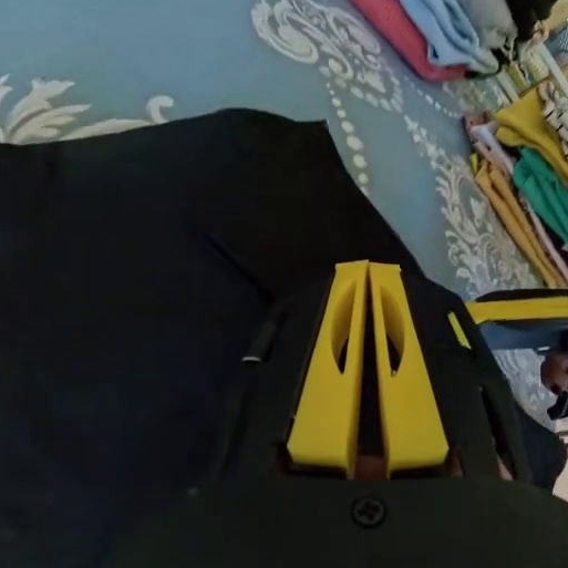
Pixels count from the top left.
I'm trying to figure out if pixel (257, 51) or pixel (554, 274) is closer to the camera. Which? pixel (257, 51)
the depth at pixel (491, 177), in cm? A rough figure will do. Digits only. 33
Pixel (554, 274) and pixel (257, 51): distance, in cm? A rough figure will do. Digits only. 48
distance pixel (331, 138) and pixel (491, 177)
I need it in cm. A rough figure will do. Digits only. 27
